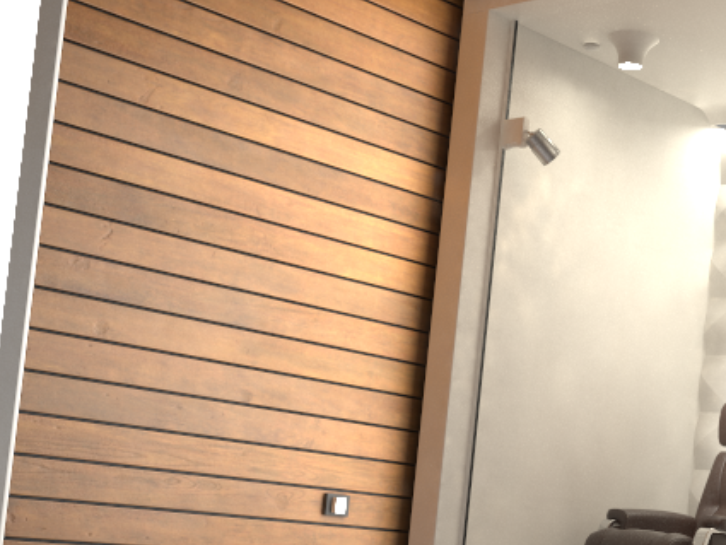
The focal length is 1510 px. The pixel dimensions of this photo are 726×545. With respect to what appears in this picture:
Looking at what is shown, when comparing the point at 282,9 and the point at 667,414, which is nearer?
the point at 282,9

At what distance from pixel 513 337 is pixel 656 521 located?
3.31 ft

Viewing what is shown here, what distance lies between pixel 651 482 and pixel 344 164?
2.14m

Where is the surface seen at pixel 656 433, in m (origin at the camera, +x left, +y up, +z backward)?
(-1.34, -0.73, -6.81)

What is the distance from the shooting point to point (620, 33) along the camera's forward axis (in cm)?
620

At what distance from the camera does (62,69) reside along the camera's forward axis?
5054 mm

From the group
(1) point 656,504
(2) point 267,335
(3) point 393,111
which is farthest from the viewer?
(1) point 656,504

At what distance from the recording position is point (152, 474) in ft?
17.0

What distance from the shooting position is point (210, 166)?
214 inches

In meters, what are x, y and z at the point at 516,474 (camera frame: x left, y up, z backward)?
(-0.63, -0.83, -6.16)

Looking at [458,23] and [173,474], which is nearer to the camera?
[173,474]

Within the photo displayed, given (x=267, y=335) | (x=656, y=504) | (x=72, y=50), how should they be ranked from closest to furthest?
(x=72, y=50), (x=267, y=335), (x=656, y=504)

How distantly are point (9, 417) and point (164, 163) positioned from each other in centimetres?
103

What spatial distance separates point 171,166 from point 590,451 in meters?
2.30

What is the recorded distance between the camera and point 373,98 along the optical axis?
19.5ft

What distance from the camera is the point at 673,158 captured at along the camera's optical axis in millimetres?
6964

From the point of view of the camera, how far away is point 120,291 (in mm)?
5148

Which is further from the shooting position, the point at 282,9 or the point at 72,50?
the point at 282,9

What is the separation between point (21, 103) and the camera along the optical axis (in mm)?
5162

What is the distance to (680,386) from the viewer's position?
22.8 ft

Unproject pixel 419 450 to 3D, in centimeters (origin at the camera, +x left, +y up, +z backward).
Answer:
(-22, -70, -598)

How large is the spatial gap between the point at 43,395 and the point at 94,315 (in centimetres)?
32

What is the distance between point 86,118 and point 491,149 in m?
1.75
